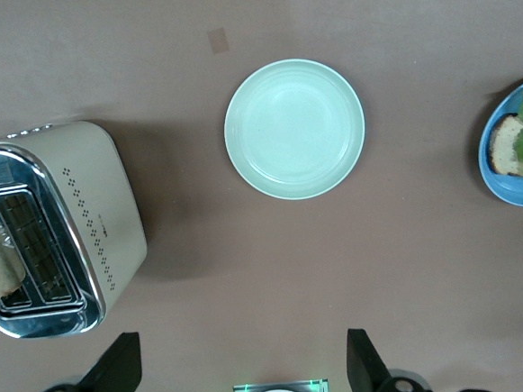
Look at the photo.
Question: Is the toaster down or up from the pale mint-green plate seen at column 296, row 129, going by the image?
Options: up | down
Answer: down

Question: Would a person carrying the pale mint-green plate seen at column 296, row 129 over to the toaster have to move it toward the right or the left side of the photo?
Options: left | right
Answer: left

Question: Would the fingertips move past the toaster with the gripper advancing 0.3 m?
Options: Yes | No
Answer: Yes

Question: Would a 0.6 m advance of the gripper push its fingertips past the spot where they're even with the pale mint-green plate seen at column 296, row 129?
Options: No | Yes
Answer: Yes

